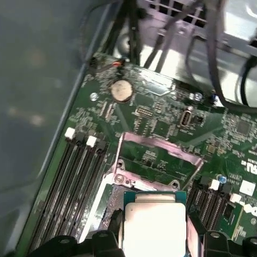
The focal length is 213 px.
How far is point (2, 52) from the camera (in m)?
0.102
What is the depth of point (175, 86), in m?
0.209
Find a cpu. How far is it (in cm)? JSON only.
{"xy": [154, 224], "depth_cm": 14.7}
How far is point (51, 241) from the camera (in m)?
0.099
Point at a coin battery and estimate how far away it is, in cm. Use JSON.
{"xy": [121, 90], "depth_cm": 20.1}
